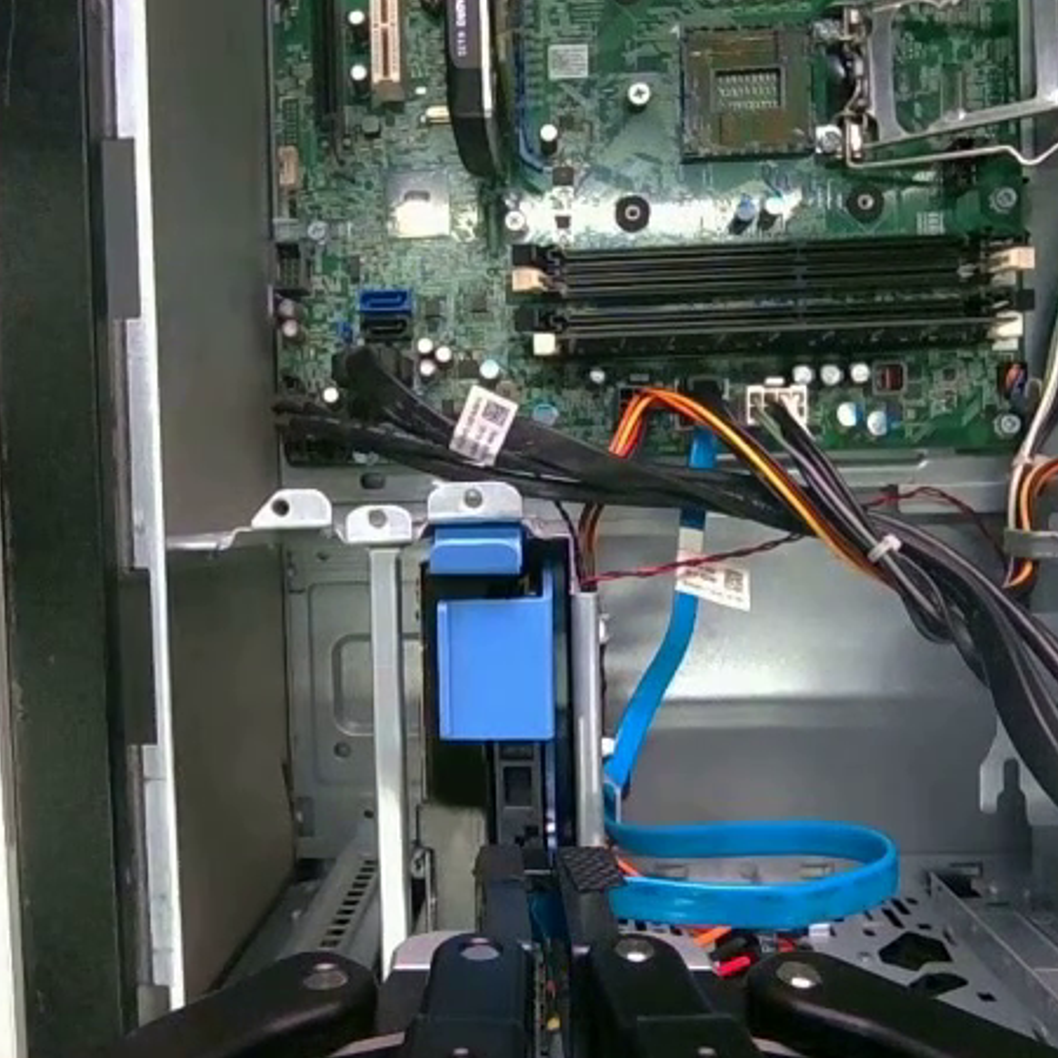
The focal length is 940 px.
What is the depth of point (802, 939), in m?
0.285
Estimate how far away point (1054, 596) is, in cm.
26.6
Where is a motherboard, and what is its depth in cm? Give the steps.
Location: (572, 184)
Edges: (276, 203), (1026, 203)
Size in the image = 1026 − 276 = 750 px
Actual size ≈ 24.6 cm
Depth = focal length × actual size ÷ size in the image = 940 × 24.6 ÷ 750 = 30.8 cm
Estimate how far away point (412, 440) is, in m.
0.259
